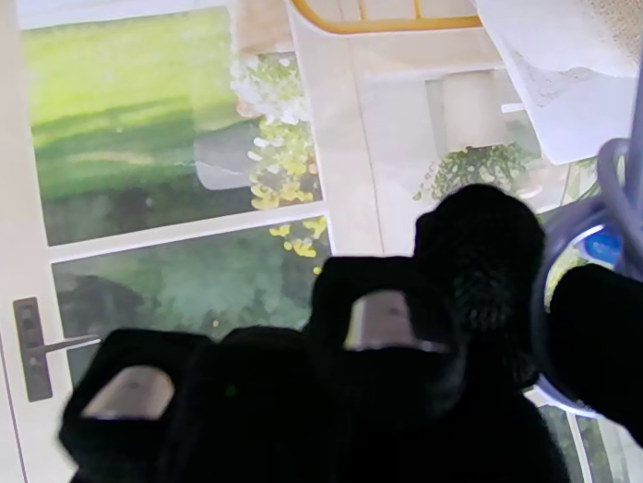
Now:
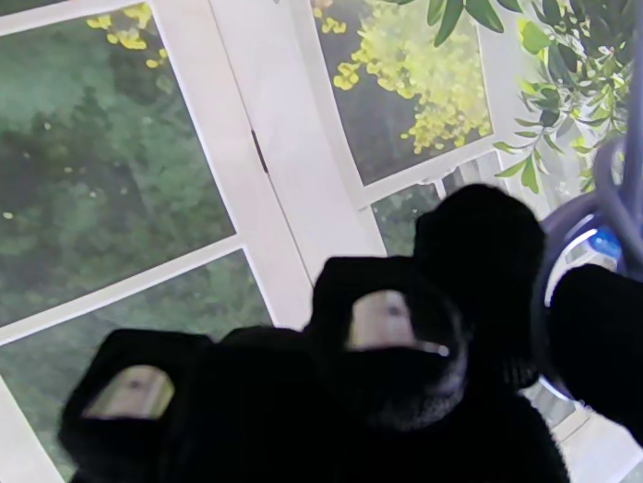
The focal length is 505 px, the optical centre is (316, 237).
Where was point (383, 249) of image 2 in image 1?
hidden
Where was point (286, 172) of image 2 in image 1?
hidden
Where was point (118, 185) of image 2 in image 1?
hidden
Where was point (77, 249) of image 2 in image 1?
hidden
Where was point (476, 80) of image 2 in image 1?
hidden
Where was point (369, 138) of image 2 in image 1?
hidden
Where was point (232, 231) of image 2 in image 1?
hidden
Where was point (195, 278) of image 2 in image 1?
out of view
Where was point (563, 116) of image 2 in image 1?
out of view
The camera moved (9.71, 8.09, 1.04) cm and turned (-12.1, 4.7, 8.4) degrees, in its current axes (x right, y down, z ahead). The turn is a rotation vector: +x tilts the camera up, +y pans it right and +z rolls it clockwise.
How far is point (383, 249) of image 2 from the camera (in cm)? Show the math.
In image 1: hidden, so can't triangulate
Estimated depth ≈ 51.7 cm
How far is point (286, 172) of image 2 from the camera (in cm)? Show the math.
In image 1: hidden, so can't triangulate
Estimated depth ≈ 46.2 cm
